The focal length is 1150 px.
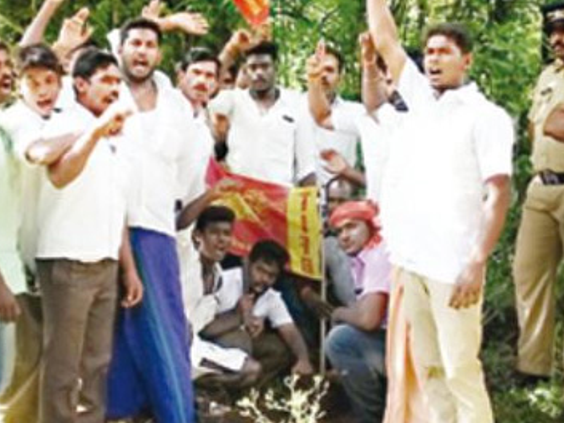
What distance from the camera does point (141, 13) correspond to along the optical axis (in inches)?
260

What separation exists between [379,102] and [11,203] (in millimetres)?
2173

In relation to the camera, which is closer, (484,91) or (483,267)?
(483,267)

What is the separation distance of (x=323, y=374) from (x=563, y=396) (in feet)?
4.34

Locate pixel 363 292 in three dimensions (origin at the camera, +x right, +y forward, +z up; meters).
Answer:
(0.44, 6.15, -0.44)

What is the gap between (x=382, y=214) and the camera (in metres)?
5.21

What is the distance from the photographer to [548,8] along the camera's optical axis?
6207mm

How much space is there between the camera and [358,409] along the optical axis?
19.8 ft

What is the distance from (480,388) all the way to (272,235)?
85.1 inches

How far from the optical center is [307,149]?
6.91 m

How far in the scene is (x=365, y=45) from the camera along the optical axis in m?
6.13

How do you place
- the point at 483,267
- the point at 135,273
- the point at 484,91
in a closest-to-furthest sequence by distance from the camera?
1. the point at 483,267
2. the point at 135,273
3. the point at 484,91

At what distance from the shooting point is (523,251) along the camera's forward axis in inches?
245

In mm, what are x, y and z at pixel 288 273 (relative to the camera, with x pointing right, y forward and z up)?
(39, 6735, -364)

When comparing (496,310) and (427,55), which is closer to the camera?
(427,55)

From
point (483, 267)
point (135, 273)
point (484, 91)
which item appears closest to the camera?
point (483, 267)

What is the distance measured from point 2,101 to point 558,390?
330cm

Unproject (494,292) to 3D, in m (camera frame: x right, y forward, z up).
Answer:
(1.31, 7.05, -0.50)

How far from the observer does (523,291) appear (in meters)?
6.28

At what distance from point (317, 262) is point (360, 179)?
602 mm

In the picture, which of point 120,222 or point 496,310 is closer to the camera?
point 120,222

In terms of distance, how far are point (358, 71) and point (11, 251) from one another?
2.65 metres

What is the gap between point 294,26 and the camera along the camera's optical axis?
266 inches
